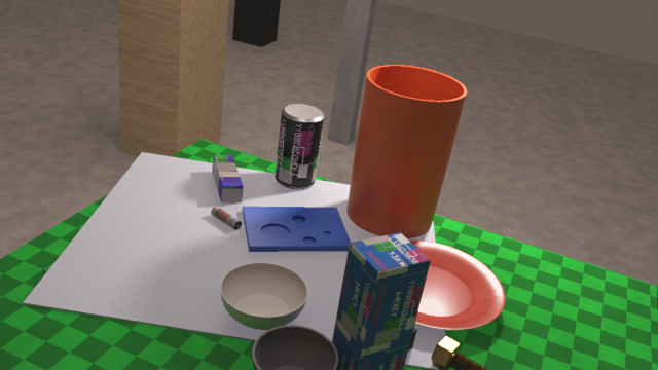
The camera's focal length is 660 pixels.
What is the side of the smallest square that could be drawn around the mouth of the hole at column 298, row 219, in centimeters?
2.1 cm
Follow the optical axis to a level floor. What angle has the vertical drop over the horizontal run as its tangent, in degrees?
28 degrees
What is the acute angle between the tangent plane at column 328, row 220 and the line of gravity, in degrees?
90 degrees
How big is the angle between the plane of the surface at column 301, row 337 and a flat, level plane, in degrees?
75 degrees
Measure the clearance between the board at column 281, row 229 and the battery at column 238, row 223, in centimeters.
0.5 cm
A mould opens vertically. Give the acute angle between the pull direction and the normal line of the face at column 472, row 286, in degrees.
21 degrees
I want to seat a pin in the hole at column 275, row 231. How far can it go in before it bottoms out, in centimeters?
0.4 cm
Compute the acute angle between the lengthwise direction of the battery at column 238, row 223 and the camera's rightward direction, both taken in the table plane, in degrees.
41 degrees
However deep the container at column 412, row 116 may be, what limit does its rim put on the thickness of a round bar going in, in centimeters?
13.2 cm
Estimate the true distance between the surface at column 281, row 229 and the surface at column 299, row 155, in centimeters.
13.9 cm
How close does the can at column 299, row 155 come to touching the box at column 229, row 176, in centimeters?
6.5 cm
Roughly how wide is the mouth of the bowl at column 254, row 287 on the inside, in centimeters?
9.7 cm
